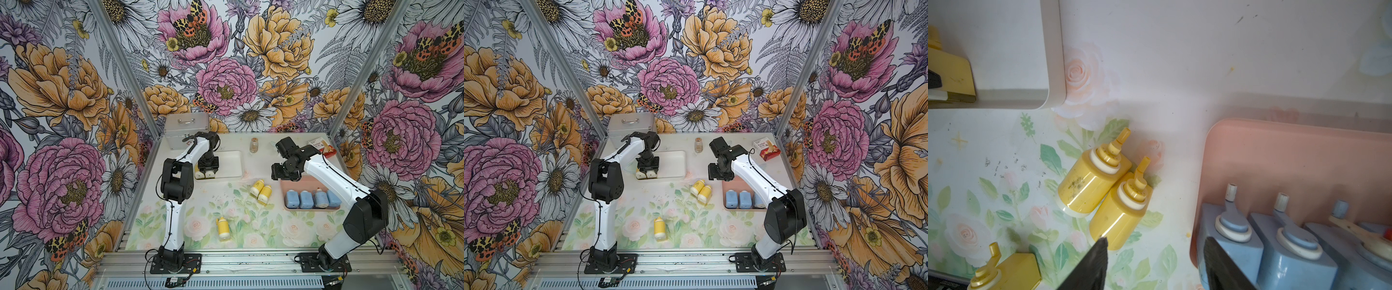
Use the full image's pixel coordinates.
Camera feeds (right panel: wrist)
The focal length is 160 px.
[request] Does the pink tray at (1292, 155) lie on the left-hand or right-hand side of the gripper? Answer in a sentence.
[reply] Relative to the end effector, the pink tray at (1292, 155) falls on the right.
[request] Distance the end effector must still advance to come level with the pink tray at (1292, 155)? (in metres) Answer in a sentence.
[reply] Along the gripper's pointing direction, the pink tray at (1292, 155) lies ahead of the fingertips by 0.122 m.
